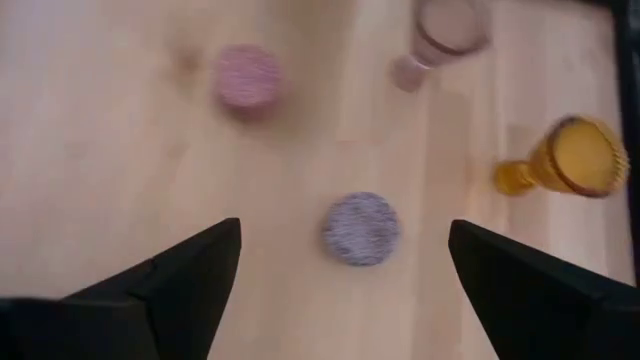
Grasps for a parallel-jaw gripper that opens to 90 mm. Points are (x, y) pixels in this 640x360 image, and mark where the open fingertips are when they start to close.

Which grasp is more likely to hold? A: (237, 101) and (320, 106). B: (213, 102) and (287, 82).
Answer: B

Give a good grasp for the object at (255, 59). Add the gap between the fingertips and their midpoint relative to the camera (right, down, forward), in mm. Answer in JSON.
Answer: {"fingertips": [[210, 89], [289, 91]], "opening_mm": 75, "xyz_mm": [-65, -85, 312]}

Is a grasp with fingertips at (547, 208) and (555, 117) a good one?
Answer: Yes

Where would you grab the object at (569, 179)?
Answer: [[540, 117], [580, 212]]

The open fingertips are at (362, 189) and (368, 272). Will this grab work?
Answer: Yes

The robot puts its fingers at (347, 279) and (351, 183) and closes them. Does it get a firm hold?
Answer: Yes

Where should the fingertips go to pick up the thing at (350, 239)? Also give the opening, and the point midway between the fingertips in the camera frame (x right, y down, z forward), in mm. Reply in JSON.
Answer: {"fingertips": [[347, 187], [368, 275]], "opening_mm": 82, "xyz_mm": [36, 47, 299]}

